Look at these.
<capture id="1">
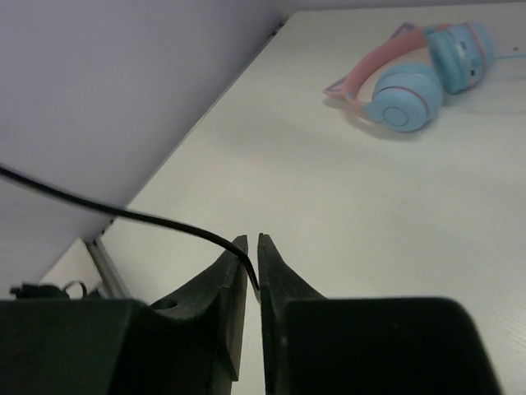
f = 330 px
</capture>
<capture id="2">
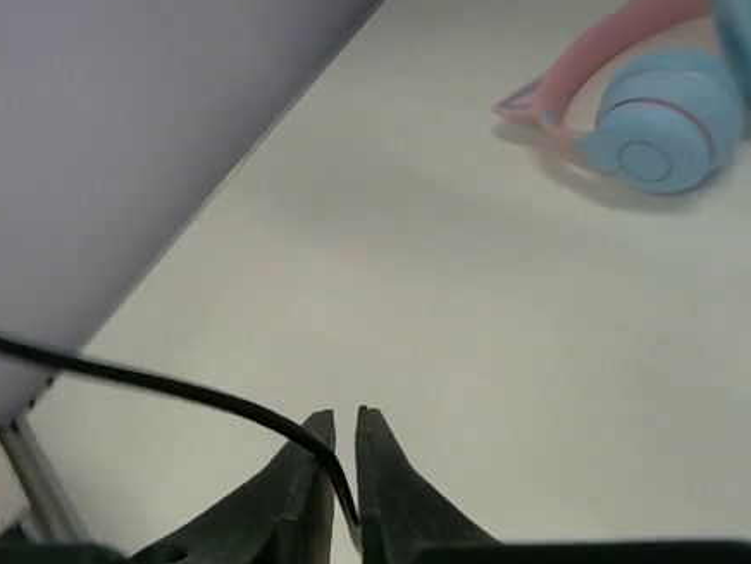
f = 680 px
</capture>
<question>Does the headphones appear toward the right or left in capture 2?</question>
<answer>Right.</answer>
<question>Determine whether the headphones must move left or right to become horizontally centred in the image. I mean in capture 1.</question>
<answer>Left.</answer>
